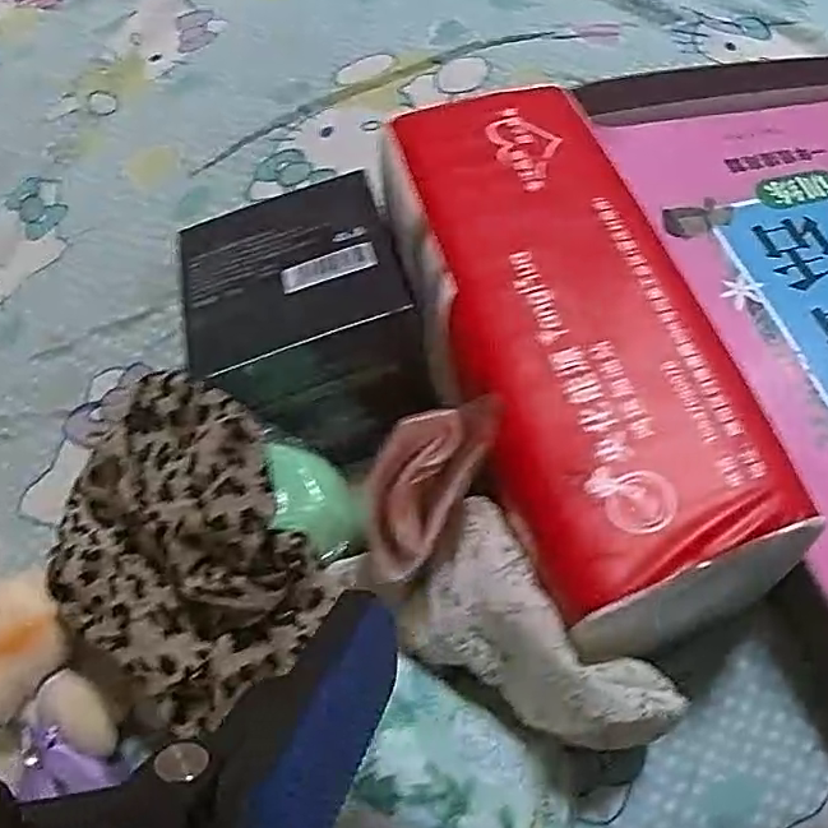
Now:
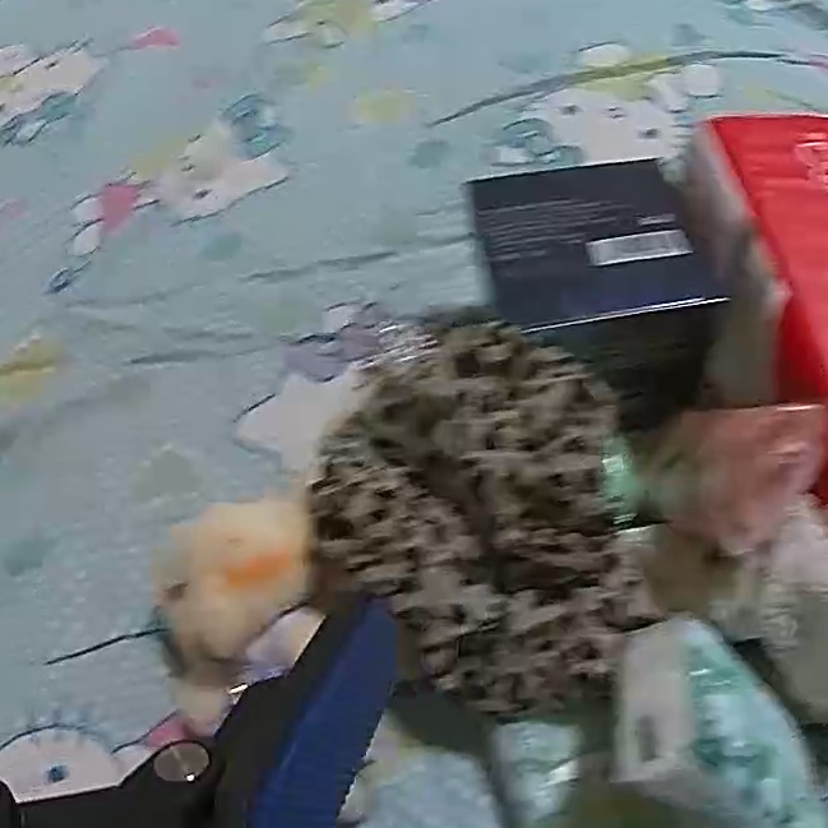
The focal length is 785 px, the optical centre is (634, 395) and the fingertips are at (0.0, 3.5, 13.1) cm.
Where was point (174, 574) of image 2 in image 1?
out of view
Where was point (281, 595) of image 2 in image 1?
[39, 660]
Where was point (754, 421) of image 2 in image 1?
[403, 435]
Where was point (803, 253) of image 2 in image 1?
[478, 242]
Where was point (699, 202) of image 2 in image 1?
[389, 207]
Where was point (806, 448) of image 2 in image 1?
[448, 457]
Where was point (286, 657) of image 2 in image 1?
[56, 717]
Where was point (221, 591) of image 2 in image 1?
out of view
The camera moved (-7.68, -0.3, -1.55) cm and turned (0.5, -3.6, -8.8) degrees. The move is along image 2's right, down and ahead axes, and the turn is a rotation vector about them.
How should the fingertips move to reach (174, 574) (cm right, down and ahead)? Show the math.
In image 1: out of view, so can't triangulate
Depth ≈ 19.6 cm
Right of the camera ≈ -13.4 cm
Down from the camera ≈ 5.2 cm
Offset = (right, down, depth) - fingertips = (-13.4, 5.2, 19.6) - (0.0, 3.5, 13.1) = (-13.4, 1.7, 6.5) cm
Between the fingers? no
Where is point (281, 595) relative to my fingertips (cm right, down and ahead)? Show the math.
In image 1: (39, 660)
Lens distortion: too large to triangulate
Depth ≈ 19.9 cm
Right of the camera ≈ -9.9 cm
Down from the camera ≈ 5.6 cm
Offset = (right, down, depth) - fingertips = (-9.9, 5.6, 19.9) - (0.0, 3.5, 13.1) = (-9.9, 2.1, 6.8) cm
Between the fingers? no
